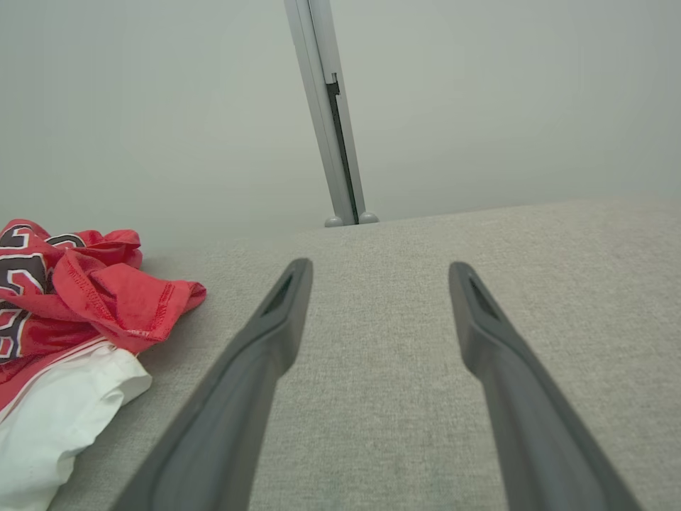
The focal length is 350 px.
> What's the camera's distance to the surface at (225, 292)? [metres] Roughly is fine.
0.32 metres
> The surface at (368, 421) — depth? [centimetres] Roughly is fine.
18 centimetres
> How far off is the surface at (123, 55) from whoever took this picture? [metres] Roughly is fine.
0.60 metres
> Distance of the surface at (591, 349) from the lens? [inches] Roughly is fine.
7 inches
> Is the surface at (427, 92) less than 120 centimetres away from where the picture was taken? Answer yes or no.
yes
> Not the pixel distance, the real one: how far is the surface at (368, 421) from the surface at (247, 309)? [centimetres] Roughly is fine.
14 centimetres
